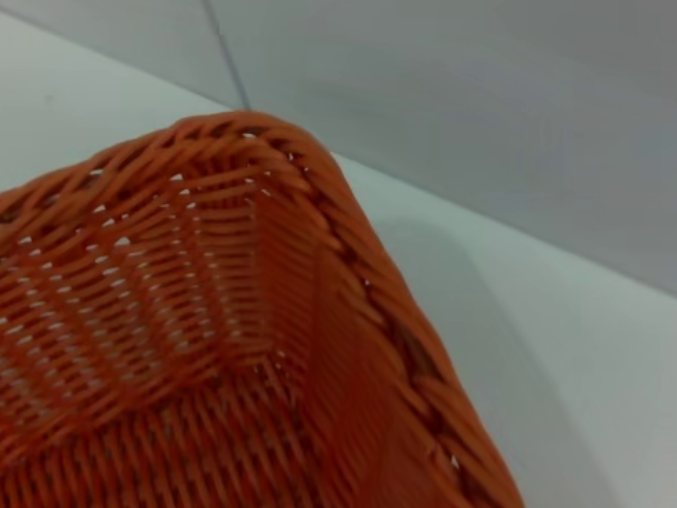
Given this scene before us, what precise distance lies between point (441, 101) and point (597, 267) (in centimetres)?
8.7

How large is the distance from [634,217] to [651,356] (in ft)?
0.168

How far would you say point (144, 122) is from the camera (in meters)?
0.374

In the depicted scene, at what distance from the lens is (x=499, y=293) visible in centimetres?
30.9

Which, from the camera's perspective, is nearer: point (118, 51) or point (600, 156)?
point (600, 156)

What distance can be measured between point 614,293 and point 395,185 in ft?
0.306

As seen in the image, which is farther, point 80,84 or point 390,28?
point 80,84

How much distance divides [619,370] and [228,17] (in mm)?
186

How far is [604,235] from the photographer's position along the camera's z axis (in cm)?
28.8

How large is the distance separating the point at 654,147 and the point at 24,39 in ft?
1.015

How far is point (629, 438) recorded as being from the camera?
10.80 inches

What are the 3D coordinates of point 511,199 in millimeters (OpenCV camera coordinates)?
(62, -19, 302)

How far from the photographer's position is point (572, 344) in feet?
0.965

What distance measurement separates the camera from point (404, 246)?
0.325m

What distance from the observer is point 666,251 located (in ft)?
0.904

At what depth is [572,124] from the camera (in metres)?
0.249

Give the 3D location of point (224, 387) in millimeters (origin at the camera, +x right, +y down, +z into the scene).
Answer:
(-42, 49, 306)

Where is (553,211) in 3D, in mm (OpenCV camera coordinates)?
(74, -15, 293)

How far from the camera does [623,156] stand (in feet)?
0.815

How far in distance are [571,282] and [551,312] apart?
14 mm
